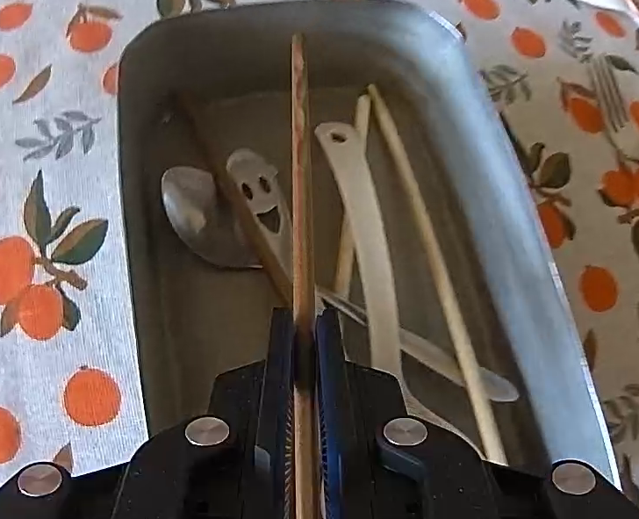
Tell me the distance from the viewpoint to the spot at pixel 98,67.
8.6 inches

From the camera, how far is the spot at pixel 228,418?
3.5 inches

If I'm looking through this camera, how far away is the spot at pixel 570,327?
5.8 inches

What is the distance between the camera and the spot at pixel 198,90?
8.0 inches

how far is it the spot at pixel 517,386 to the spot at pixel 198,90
6.5 inches

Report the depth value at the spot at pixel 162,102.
7.6 inches

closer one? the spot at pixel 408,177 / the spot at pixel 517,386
The spot at pixel 517,386

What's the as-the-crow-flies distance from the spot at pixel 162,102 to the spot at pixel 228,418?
5.6 inches

